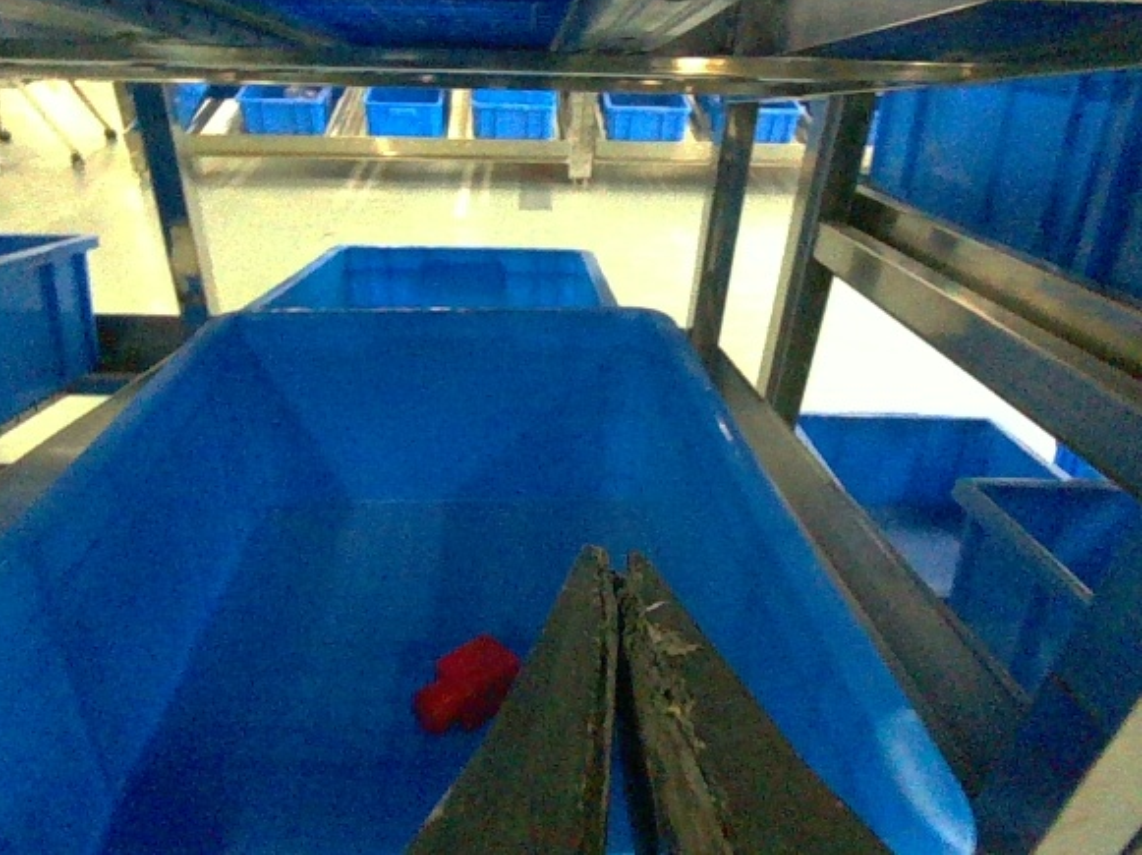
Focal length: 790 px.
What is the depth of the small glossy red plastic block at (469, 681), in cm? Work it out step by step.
Actual size ~ 5.9 cm
Edges: (435, 734), (496, 640)
Apparent size = sqrt((496 - 435)**2 + (734 - 640)**2) = 112 px
Depth = focal length * actual size / apparent size = 790 * 5.9 / 112 = 41.6 cm
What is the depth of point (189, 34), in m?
0.41
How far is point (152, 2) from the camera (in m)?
0.34
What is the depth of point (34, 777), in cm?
30.7
